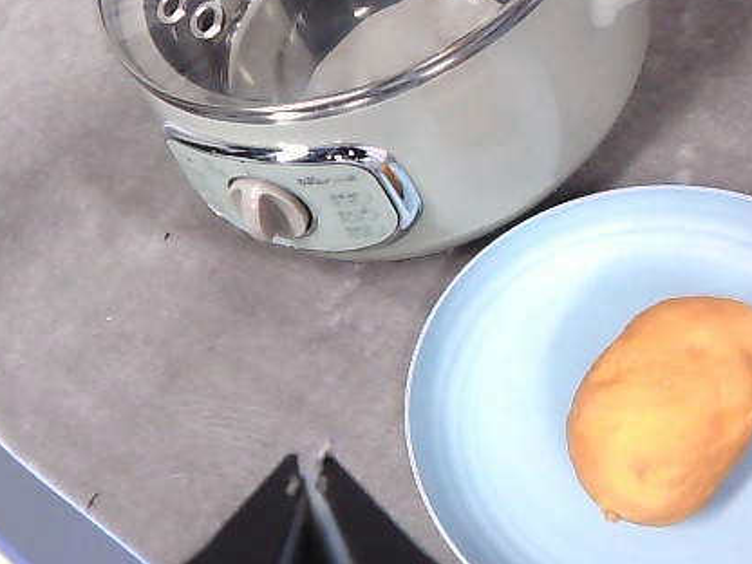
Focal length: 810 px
Query: So how far away from us is the lid at pixel column 255, row 2 in this picture?
Result: 456 millimeters
Query: Sanity check: how long is the potato at pixel column 669, row 402 really?
Result: 92 millimeters
Query: Distance of the potato at pixel column 669, row 402 from the lens?
Result: 293 millimeters
